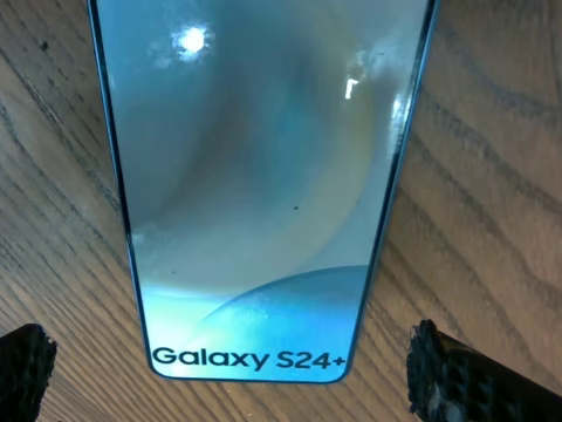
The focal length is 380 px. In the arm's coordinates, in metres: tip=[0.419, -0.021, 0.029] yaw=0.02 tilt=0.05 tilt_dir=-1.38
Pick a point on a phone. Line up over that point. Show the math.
Phone: pixel (259, 88)
Going straight down, the gripper lands at: (231, 282)
Offset right in the picture ≈ 0.006 m
Offset up in the picture ≈ 0.058 m
Picture right, in the arm's axes = (cos(yaw), sin(yaw)) = (cos(0.02), sin(0.02)) = (1.000, 0.020)
Picture up, in the arm's axes = (-sin(yaw), cos(yaw)) = (-0.020, 1.000)
Move = offset right × picture right + offset up × picture up = 0.006 × (1.000, 0.020) + 0.058 × (-0.020, 1.000) = (0.005, 0.058) m
Goal = tip + move = (0.419, -0.021) + (0.005, 0.058) = (0.424, 0.037) m
Length of the move = √(0.005² + 0.058²) = 0.058 m
Lined up already (within 0.02 m)? 0.058 ≥ 0.02, so no
